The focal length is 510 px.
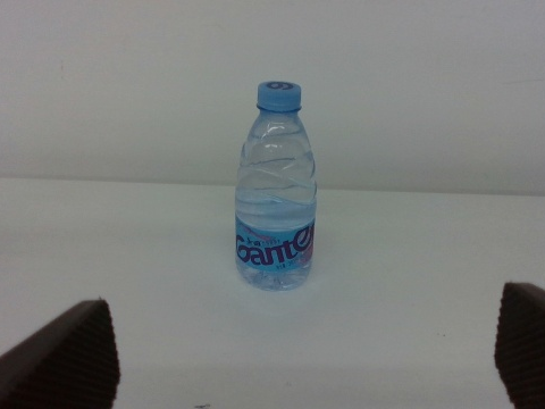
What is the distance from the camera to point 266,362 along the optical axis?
1.202ft

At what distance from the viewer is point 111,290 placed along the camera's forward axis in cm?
43.1

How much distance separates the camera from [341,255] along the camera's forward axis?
49.4cm

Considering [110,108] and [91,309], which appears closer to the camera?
[91,309]

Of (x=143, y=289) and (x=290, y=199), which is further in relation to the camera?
(x=143, y=289)

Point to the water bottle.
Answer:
(278, 186)

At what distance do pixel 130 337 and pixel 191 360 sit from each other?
0.05 metres

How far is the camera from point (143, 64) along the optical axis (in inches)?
23.60

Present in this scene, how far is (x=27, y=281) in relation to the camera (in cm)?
43.5

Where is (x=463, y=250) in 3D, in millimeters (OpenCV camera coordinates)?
(193, 46, 513)

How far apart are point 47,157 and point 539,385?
0.66 metres

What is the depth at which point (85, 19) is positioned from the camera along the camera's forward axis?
0.57 m

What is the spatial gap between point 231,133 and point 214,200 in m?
0.10

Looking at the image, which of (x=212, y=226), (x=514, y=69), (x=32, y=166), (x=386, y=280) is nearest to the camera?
(x=386, y=280)

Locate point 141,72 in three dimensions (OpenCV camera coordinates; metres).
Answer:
(-0.152, -0.154, 0.604)

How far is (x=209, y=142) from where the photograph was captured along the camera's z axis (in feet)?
2.12

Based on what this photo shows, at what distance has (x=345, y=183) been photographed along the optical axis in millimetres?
674

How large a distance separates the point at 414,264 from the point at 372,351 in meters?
0.13
